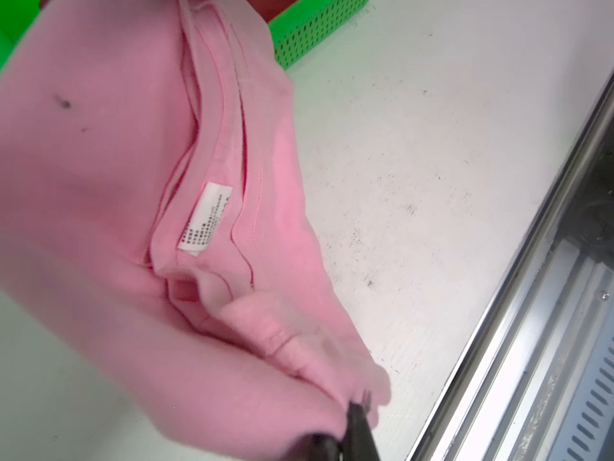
- The spot at pixel (591, 397) — depth? Tell me briefly.
- The range from the camera to the spot at pixel (591, 397) is 27.8 centimeters.
- The spot at pixel (283, 439) — depth? Tell me briefly.
- The range from the camera to the spot at pixel (283, 439) is 8.3 centimeters.
- The spot at pixel (335, 155) — depth? Tell me briefly.
- The range from the camera to the spot at pixel (335, 155) is 33.6 centimeters.
- The spot at pixel (435, 314) — depth? Tell me briefly.
- The range from the camera to the spot at pixel (435, 314) is 29.9 centimeters.
- The spot at pixel (514, 57) — depth? Tell me briefly.
- The range from the camera to the spot at pixel (514, 57) is 36.8 centimeters.
- The spot at pixel (346, 51) — depth? Tell me briefly.
- The range from the camera to the spot at pixel (346, 51) is 36.5 centimeters.
- How far into the scene is the spot at pixel (19, 406), counting from the camera? Tell me briefly.
- The z-distance from the camera to the spot at pixel (19, 406) is 28.6 centimeters.
